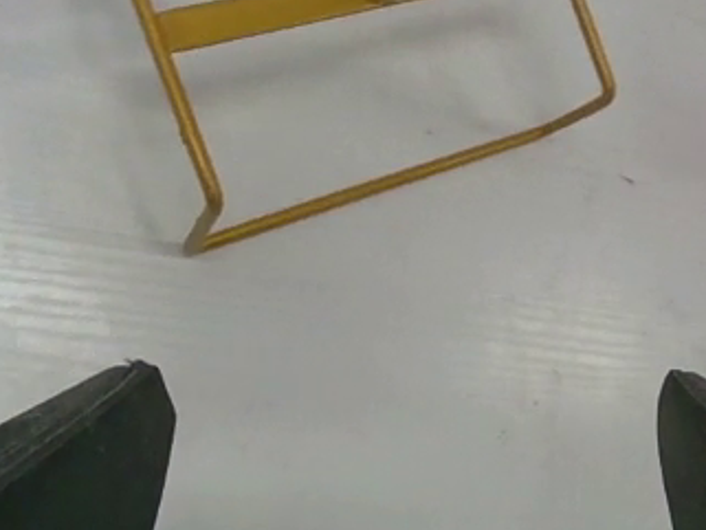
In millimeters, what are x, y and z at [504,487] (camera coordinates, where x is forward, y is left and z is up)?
(347, -56, -82)

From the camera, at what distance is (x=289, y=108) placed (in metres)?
0.334

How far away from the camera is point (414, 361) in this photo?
1.114ft

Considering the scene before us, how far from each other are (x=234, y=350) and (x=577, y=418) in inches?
5.40

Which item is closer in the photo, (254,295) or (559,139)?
(254,295)

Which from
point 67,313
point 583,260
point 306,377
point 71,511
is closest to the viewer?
point 71,511

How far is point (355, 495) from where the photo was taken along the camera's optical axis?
0.325 meters

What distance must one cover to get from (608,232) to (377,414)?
12.4 centimetres

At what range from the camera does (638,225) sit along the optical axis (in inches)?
15.17

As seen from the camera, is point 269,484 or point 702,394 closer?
point 702,394

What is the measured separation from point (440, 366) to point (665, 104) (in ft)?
0.515

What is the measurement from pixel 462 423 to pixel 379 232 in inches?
2.97

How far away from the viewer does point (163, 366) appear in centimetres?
30.7

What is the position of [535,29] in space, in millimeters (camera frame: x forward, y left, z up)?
(378, -74, 94)

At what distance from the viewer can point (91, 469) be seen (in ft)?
0.395

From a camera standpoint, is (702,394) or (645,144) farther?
(645,144)

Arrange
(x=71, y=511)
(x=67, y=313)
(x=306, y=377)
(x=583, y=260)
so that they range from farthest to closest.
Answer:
(x=583, y=260) > (x=306, y=377) > (x=67, y=313) > (x=71, y=511)

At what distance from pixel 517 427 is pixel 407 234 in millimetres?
83

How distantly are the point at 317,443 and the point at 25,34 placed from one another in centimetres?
15.9

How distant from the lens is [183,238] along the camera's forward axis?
1.032 ft

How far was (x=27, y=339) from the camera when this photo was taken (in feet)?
0.962

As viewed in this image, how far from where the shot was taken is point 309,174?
1.094 ft

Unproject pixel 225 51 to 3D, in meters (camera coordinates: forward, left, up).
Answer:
(0.328, 0.042, 0.072)
